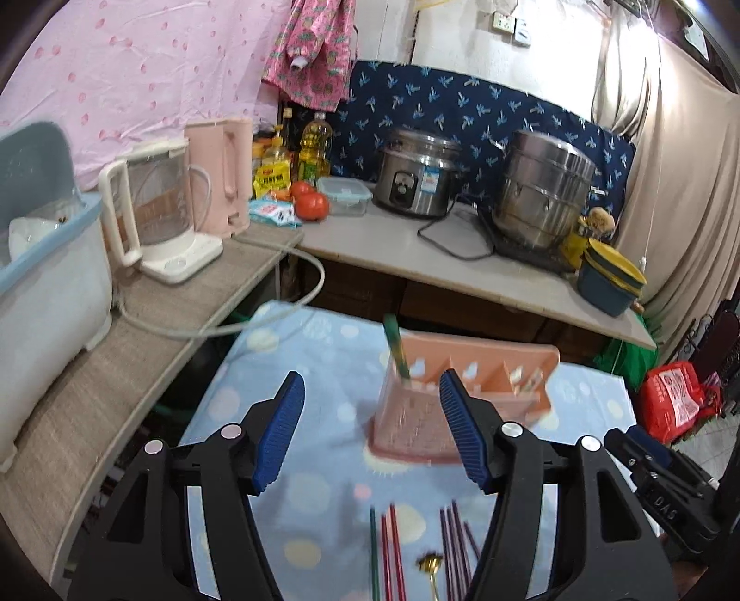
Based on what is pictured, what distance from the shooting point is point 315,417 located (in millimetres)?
322

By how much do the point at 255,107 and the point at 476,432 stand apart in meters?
1.071

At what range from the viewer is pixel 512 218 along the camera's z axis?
70.3 cm

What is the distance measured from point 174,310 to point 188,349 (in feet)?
0.267

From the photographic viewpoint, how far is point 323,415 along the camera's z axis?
327 millimetres

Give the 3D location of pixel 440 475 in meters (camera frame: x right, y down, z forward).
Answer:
(0.082, 0.204, 0.278)

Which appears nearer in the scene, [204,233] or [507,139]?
[204,233]

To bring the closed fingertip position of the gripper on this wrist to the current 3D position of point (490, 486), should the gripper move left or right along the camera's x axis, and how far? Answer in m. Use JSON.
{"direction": "right", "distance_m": 0.032}

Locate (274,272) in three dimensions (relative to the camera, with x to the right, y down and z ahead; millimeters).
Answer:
(-221, -64, 626)

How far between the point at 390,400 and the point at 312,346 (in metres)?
0.215

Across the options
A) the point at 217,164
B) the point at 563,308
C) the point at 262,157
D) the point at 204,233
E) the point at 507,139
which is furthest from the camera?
the point at 507,139

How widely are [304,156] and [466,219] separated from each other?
595mm

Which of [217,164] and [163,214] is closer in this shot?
[163,214]

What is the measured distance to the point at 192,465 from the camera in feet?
0.193

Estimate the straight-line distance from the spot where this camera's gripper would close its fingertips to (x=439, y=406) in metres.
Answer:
0.119

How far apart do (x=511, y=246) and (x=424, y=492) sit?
664 millimetres

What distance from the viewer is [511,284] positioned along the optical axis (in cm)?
61.3

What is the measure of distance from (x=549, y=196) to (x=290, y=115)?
32.44 inches

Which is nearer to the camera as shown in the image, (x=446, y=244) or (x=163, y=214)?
(x=163, y=214)

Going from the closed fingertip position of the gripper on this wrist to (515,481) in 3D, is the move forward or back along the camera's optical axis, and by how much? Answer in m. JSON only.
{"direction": "back", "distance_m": 0.079}

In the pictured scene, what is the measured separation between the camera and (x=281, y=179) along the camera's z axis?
2.371 feet

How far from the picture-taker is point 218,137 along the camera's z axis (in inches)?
15.44

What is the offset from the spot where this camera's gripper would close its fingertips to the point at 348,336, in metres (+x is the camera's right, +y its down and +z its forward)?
(-0.034, 0.023, 0.318)

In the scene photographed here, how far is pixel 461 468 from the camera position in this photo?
286mm

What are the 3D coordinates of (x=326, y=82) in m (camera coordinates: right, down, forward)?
(-0.156, -0.774, 0.785)

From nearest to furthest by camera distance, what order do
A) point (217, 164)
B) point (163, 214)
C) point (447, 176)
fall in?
point (163, 214) → point (217, 164) → point (447, 176)

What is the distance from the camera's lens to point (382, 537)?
0.212 metres
